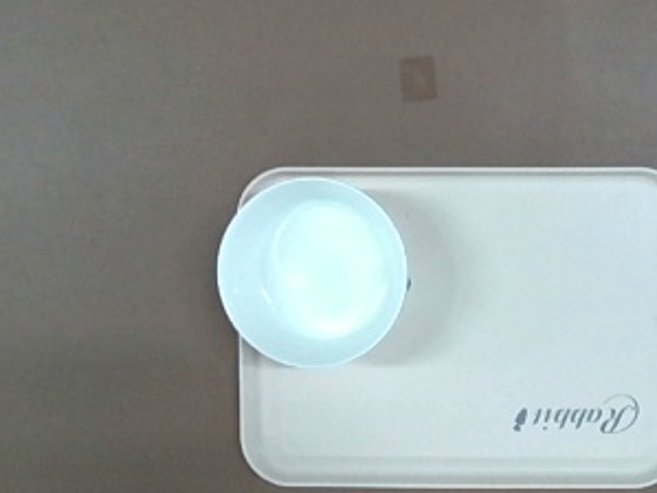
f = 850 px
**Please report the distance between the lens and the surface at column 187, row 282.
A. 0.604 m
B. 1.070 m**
A. 0.604 m

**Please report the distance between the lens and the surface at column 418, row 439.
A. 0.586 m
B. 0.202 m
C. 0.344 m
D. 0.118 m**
A. 0.586 m

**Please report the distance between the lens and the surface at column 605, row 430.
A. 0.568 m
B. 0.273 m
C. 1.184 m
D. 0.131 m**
A. 0.568 m

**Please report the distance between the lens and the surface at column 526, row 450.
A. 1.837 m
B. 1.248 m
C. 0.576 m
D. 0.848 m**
C. 0.576 m

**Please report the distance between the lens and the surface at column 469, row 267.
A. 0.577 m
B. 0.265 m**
A. 0.577 m

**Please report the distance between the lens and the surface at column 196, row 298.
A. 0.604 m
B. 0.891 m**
A. 0.604 m

